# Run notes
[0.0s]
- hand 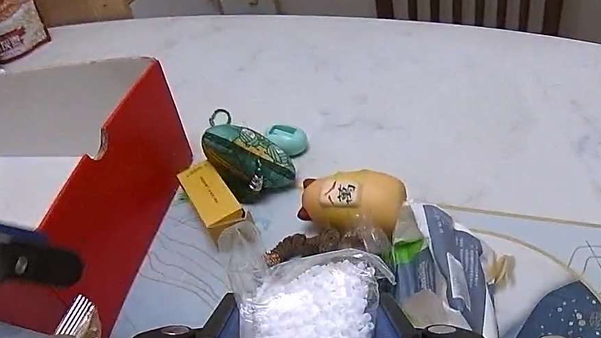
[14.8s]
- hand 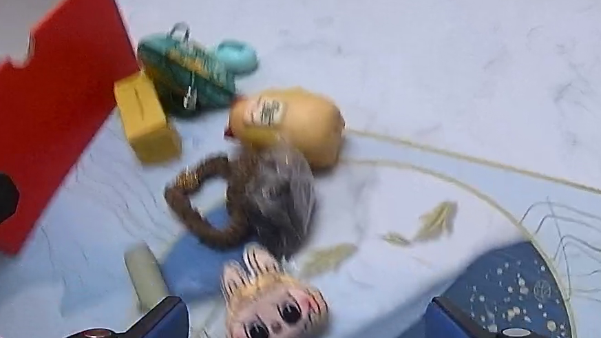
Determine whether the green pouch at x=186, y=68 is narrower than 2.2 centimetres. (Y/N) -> N
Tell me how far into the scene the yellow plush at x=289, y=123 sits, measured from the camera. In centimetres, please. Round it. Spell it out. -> thirty-one centimetres
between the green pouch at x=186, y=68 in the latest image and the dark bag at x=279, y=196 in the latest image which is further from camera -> the green pouch
